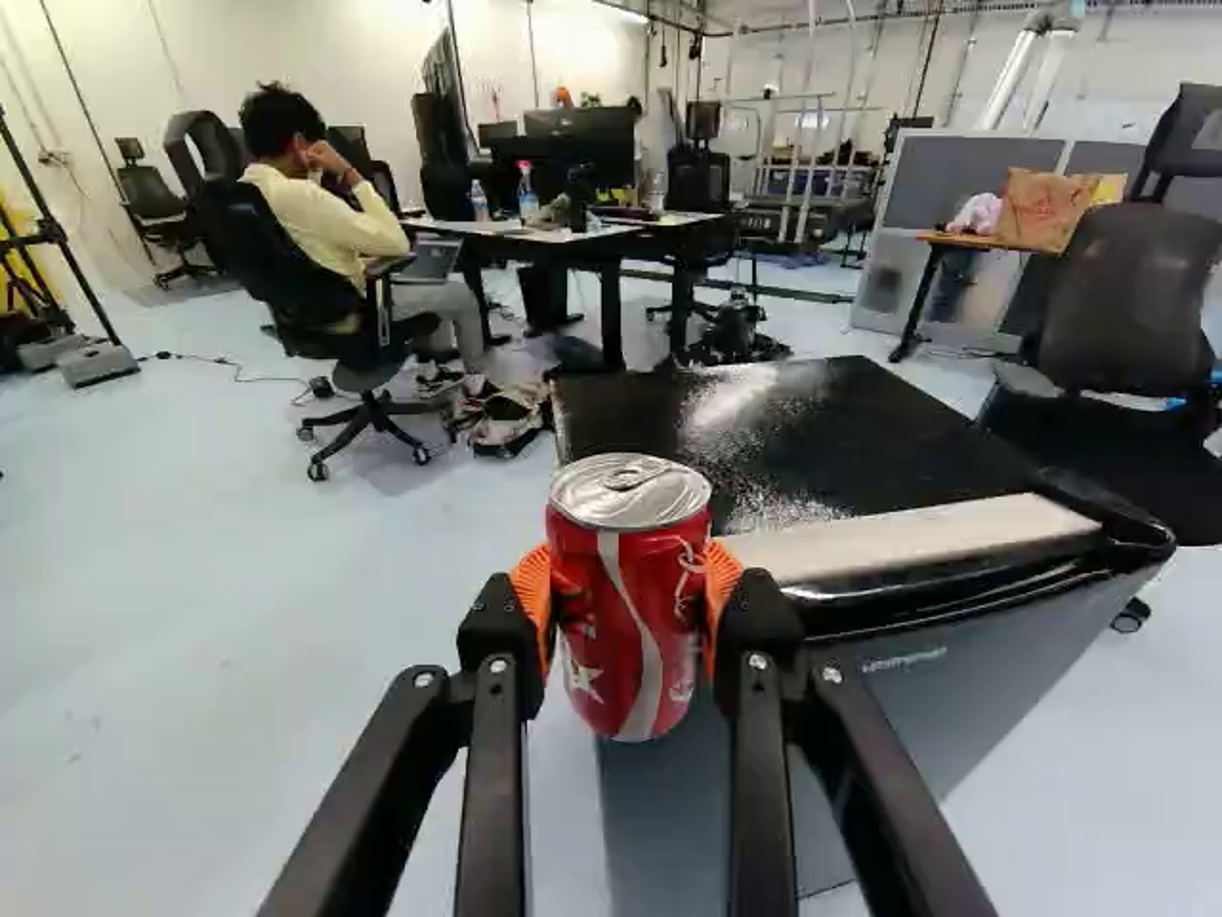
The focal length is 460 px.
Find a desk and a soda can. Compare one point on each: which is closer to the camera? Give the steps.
Desk: at (556, 241), depth ≈ 173.4 cm
Soda can: at (625, 633), depth ≈ 15.9 cm
Depths: 15.9 < 173.4
Answer: soda can
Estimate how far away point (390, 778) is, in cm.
9.7
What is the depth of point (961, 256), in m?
2.845
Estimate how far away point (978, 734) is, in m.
0.475
